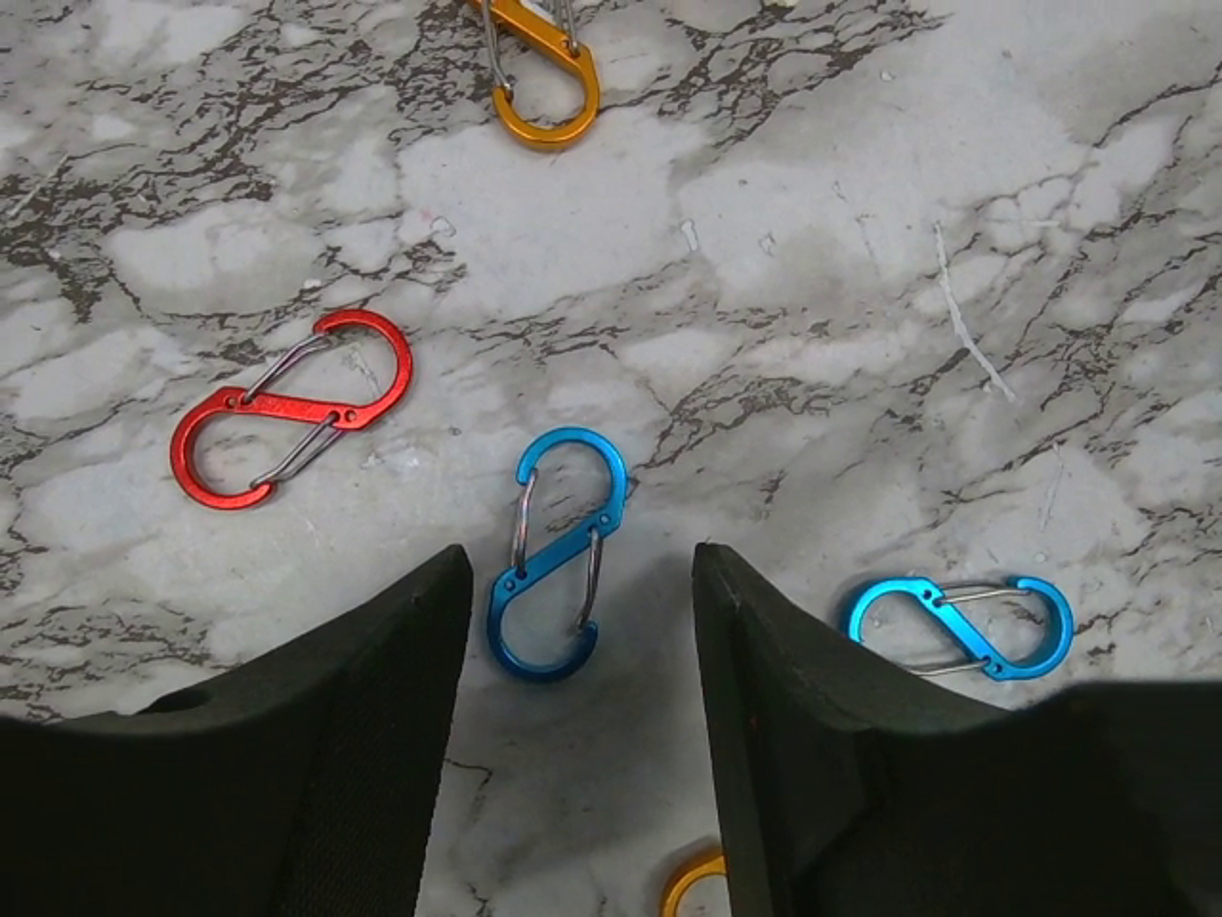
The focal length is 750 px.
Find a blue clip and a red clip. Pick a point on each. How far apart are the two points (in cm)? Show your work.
Blue clip: pixel (537, 568), depth ≈ 15.2 cm
Red clip: pixel (333, 419), depth ≈ 14.5 cm
Offset in the image plane ≈ 4.9 cm
Depth offset = 15.2 - 14.5 = 0.7 cm
Total distance = √(offset in the image plane² + depth offset²) = √(4.9² + 0.7²) = 4.9 cm
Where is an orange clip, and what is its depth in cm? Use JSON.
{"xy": [579, 58], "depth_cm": 15.4}
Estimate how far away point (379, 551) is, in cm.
15.1
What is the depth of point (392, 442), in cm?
15.2
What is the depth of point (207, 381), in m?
0.15
